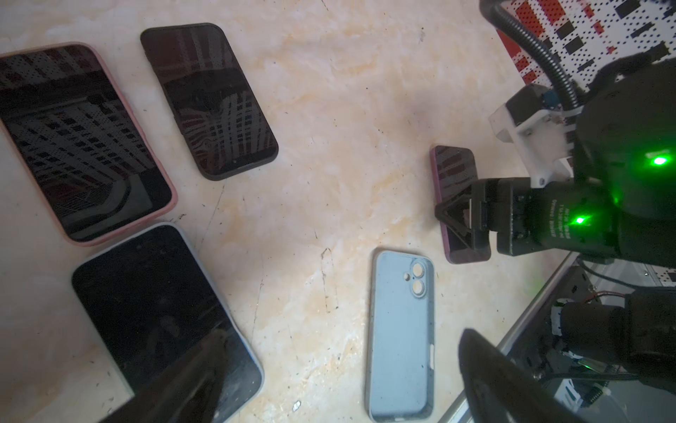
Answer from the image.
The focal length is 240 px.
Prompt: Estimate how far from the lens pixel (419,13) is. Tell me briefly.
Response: It's 38 cm away.

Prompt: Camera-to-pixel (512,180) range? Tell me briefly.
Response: Roughly 21 cm from the viewpoint.

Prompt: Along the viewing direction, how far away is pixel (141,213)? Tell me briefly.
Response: I'd say 19 cm.

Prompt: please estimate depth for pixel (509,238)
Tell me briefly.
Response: About 21 cm from the camera.

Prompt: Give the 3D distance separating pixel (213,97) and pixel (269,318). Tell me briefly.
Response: Best guess: 20 cm.

